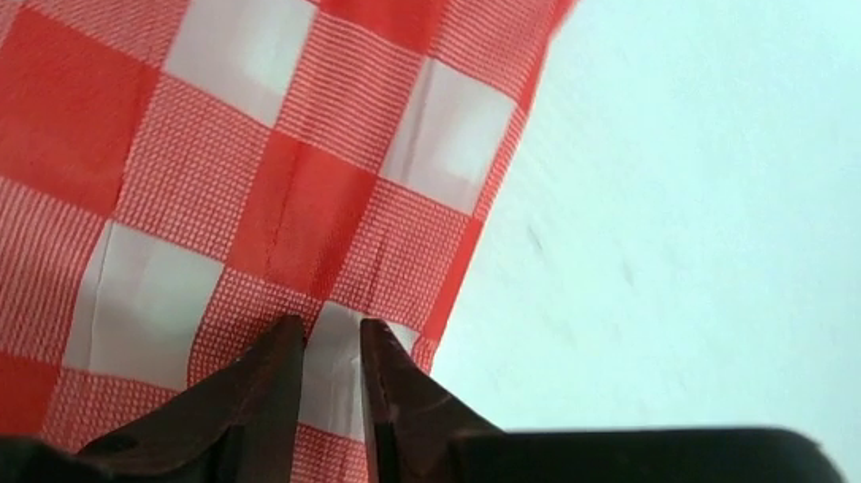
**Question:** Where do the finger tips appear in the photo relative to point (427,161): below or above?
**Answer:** below

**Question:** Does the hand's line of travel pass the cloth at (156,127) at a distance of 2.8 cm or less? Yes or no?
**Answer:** no

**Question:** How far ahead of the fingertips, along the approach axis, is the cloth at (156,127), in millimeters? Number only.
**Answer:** 24

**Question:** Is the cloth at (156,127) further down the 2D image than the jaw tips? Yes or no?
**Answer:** no

